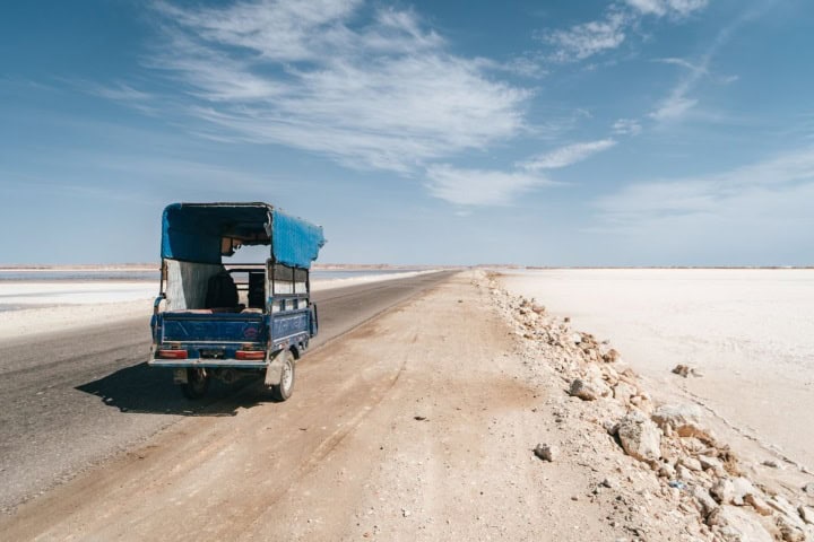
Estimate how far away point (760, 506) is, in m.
6.18
